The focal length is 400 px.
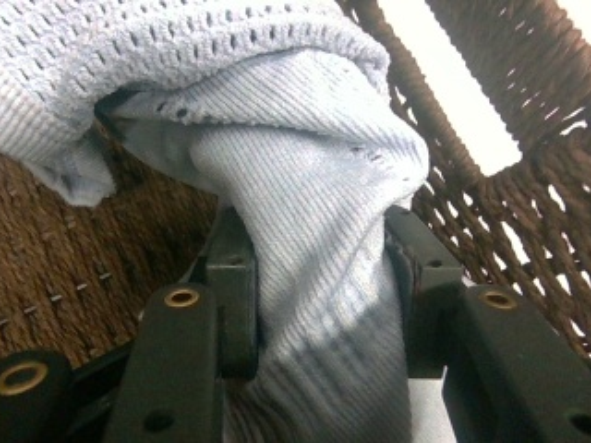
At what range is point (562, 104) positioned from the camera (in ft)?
0.352

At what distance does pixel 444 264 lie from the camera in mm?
80

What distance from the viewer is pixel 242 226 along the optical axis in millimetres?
92

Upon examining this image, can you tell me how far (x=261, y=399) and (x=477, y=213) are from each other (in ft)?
0.366

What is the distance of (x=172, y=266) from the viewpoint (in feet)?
0.579

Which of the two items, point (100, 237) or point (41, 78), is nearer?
point (41, 78)

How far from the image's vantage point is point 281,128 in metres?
0.086

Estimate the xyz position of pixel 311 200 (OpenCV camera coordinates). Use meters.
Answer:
(0.003, -0.004, 0.085)

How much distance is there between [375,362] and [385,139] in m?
0.047

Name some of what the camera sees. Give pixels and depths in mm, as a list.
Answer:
- wicker wall (553,185): 119 mm
- cloth (322,277): 80 mm

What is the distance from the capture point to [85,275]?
0.168 meters

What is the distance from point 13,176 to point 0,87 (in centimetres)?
12.6

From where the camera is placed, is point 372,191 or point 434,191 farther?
point 434,191

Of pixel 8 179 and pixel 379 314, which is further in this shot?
pixel 8 179

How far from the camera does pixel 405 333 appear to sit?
8.2cm

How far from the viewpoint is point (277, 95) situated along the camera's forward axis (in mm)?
82

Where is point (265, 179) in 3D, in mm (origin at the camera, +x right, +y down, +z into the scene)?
(-7, -9, 85)

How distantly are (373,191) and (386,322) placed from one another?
0.028m
